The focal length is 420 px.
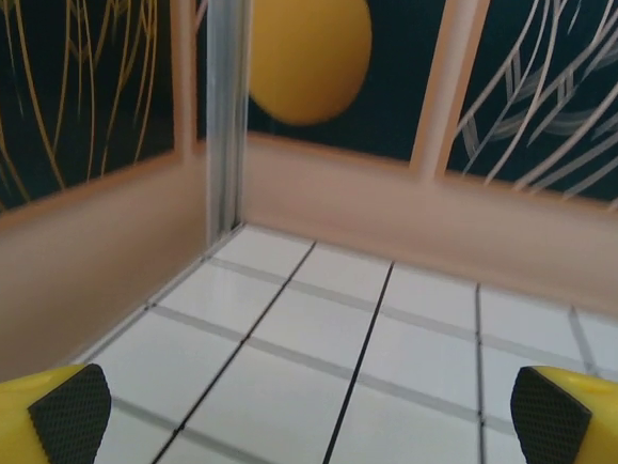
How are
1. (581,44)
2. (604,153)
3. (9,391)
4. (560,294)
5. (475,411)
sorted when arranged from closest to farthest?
(9,391) < (475,411) < (581,44) < (604,153) < (560,294)

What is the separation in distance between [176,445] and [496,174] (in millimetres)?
413

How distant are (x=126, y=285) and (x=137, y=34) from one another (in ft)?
0.78

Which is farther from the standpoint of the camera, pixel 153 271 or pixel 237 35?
pixel 237 35

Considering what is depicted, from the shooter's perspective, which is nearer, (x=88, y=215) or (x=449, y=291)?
(x=88, y=215)

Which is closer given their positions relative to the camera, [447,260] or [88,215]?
[88,215]

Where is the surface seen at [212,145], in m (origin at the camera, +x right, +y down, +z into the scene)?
(-0.123, -0.110, 0.537)

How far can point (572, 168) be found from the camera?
1.467 ft

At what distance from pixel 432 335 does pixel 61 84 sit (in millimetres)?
381

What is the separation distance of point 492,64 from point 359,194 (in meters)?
0.20

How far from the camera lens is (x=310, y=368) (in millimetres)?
347

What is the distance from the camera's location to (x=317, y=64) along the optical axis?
0.49 meters

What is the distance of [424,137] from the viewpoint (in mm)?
484

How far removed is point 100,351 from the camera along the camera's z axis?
1.108 ft

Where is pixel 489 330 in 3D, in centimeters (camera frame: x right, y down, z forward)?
(17.9, 9.8, 41.9)

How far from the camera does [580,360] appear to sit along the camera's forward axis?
393 millimetres

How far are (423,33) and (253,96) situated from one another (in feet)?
0.70

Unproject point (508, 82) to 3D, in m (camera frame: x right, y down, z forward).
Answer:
(0.207, -0.154, 0.437)

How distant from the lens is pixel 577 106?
42.5 cm

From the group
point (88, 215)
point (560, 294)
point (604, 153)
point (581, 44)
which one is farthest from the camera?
point (560, 294)

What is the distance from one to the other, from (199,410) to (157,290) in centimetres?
15.7

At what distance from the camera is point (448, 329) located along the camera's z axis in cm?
41.4

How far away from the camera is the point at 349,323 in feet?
1.33
